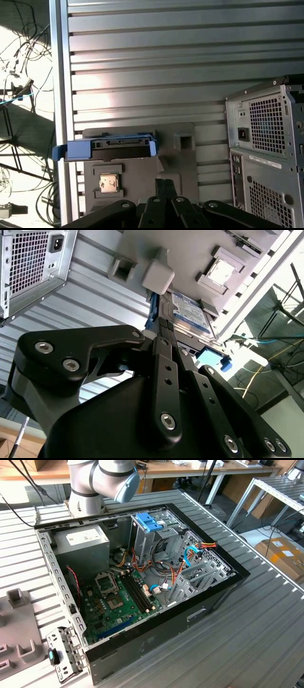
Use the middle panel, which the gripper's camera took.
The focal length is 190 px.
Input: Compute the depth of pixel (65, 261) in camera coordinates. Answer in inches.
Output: Looks like 13 inches.
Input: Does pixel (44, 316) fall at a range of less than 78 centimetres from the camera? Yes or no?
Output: yes
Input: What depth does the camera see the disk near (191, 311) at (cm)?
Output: Its depth is about 29 centimetres.
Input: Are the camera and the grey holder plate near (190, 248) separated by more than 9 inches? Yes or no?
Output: yes
